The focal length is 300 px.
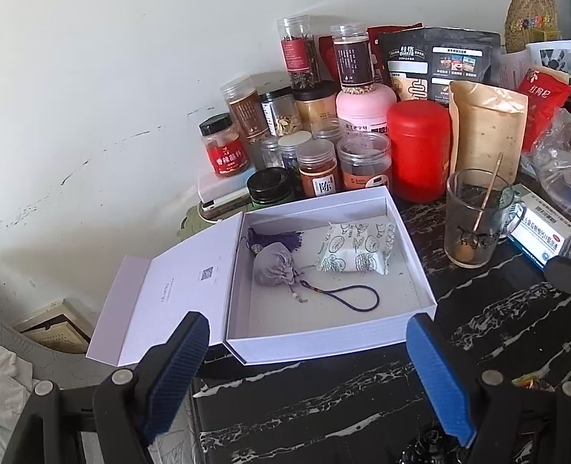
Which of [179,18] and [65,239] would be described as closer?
[179,18]

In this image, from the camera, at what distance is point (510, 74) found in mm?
416

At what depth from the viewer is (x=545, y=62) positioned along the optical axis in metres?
0.400

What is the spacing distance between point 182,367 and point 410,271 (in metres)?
0.348

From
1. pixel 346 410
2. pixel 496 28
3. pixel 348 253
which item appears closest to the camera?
pixel 346 410

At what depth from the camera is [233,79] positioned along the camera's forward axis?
20.05 inches

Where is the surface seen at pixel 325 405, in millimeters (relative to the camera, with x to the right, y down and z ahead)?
(40, 183, 282)

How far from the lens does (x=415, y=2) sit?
468mm

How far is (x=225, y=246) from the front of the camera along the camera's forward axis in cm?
42.7

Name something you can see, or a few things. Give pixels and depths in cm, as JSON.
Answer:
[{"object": "open box", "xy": [313, 335], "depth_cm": 29.4}]

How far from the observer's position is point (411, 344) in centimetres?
10.4

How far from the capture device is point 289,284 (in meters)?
0.412

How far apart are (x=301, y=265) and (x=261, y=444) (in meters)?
0.252

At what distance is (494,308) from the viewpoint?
0.301 metres

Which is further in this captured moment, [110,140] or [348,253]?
[110,140]

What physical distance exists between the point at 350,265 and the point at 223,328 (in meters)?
0.179

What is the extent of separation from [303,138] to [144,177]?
1.091ft

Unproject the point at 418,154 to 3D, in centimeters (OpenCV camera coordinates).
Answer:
(19.8, -11.8, 41.5)
